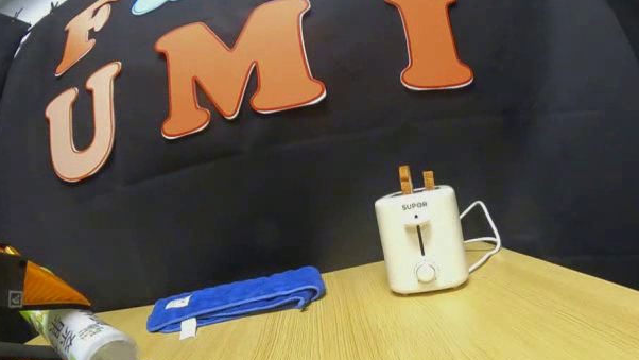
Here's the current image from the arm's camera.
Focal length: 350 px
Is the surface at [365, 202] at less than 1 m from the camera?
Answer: yep
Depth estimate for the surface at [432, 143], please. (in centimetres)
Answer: approx. 70.0 cm
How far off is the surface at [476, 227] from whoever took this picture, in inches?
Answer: approx. 27.5 in
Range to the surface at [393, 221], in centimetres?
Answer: approx. 49.0 cm
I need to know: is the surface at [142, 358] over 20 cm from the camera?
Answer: yep
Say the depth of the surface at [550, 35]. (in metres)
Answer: approx. 0.613 m
